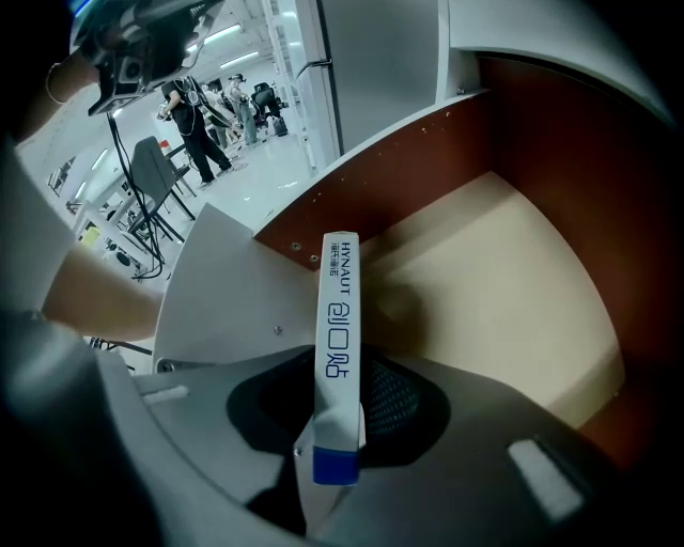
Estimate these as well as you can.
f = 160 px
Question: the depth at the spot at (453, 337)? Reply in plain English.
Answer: In camera coordinates, the spot at (453, 337) has a depth of 4.7in.

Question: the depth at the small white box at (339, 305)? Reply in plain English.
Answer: In camera coordinates, the small white box at (339, 305) has a depth of 3.7in.

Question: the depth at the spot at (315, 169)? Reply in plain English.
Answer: In camera coordinates, the spot at (315, 169) has a depth of 36.4in.

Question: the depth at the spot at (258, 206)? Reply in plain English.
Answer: In camera coordinates, the spot at (258, 206) has a depth of 49.0in.

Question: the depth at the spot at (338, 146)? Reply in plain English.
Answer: In camera coordinates, the spot at (338, 146) has a depth of 16.8in.

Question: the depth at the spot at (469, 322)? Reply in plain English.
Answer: In camera coordinates, the spot at (469, 322) has a depth of 4.5in.

